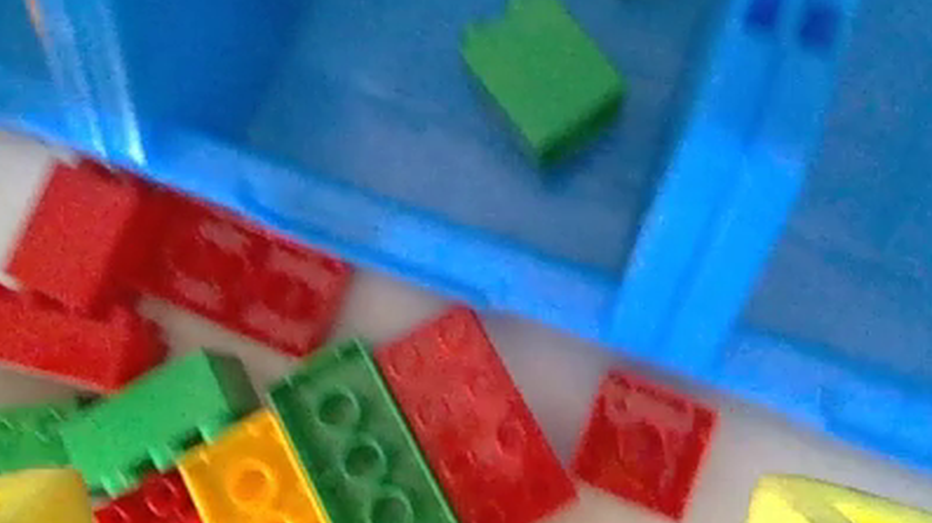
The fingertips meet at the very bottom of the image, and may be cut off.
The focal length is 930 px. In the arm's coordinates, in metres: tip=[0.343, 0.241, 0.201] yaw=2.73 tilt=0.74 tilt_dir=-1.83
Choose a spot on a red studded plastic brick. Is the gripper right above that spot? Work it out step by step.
Red studded plastic brick: at (501, 479)
Where the gripper would land: (500, 467)
Offset right in the image ≈ 0.000 m
Offset up in the image ≈ -0.002 m
Image right, in the arm's axes = (cos(yaw), sin(yaw)) = (cos(2.73), sin(2.73)) = (-0.916, 0.400)
Image up, in the arm's axes = (-sin(yaw), cos(yaw)) = (-0.400, -0.916)
Move = offset right × image right + offset up × image up = 0.000 × (-0.916, 0.400) + (-0.002) × (-0.400, -0.916) = (0.001, 0.002) m
New position = tip + move = (0.343, 0.241) + (0.001, 0.002) = (0.344, 0.243) m
Length of the move = √(0.001² + 0.002²) = 0.002 m
Lined up (within 0.02 m)? 0.002 < 0.02, so yes
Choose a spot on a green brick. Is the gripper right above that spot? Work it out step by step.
Green brick: at (381, 498)
Where the gripper would land: (500, 467)
Offset right in the image ≈ -0.034 m
Offset up in the image ≈ -0.008 m
Image right, in the arm's axes = (cos(yaw), sin(yaw)) = (cos(2.73), sin(2.73)) = (-0.916, 0.400)
Image up, in the arm's axes = (-sin(yaw), cos(yaw)) = (-0.400, -0.916)
Move = offset right × image right + offset up × image up = -0.034 × (-0.916, 0.400) + (-0.008) × (-0.400, -0.916) = (0.034, -0.006) m
New position = tip + move = (0.343, 0.241) + (0.034, -0.006) = (0.377, 0.235) m
Length of the move = √(0.034² + (-0.006)²) = 0.035 m
Lined up (within 0.02 m)? 0.035 ≥ 0.02, so no
